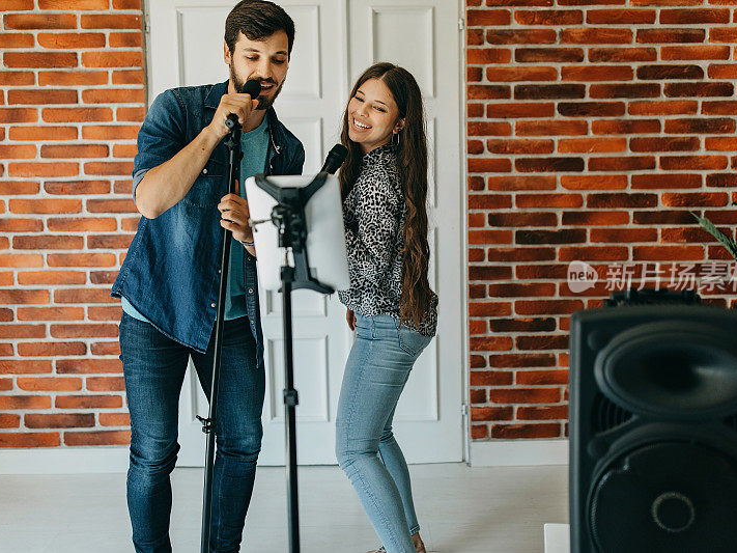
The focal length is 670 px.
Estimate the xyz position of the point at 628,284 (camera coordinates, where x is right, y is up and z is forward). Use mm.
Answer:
(1110, -35, 2825)

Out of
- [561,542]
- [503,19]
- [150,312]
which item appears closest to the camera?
[561,542]

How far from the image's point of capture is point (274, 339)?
9.43ft

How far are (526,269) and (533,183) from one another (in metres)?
0.36

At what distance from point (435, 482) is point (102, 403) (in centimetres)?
145

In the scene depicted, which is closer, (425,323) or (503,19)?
(425,323)

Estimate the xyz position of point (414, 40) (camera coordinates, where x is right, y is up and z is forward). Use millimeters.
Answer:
(191, 981, 2780)

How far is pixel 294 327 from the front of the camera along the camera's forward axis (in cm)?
289

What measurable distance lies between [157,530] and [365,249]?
950mm

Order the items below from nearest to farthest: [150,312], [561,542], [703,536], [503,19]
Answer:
[703,536] → [561,542] → [150,312] → [503,19]

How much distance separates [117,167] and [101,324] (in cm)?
66

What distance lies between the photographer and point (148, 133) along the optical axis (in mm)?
1724

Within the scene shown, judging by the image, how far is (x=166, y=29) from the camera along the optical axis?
276 cm

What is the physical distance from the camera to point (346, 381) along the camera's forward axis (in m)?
1.83

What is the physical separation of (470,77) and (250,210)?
1718 millimetres

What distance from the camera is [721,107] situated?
2733 mm

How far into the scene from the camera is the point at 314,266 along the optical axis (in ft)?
4.18

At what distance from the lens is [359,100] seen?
1.87 metres

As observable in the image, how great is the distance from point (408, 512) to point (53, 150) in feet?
6.63

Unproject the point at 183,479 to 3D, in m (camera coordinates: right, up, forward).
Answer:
(-0.77, -0.85, 2.82)

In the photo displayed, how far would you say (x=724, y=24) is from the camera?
2.70 metres

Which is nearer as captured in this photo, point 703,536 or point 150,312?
point 703,536
